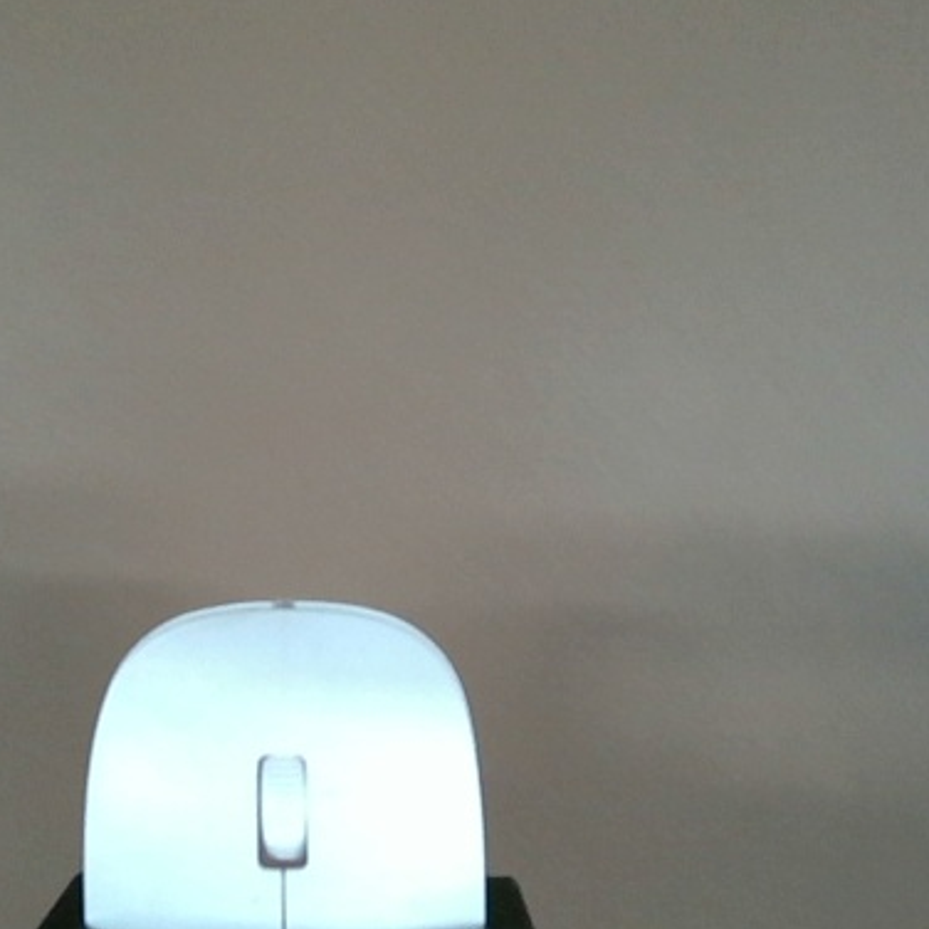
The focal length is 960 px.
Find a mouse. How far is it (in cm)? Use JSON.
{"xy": [282, 806], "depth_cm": 13.5}
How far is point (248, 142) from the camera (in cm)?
22.8
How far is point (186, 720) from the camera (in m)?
0.137
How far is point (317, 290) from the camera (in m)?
0.232
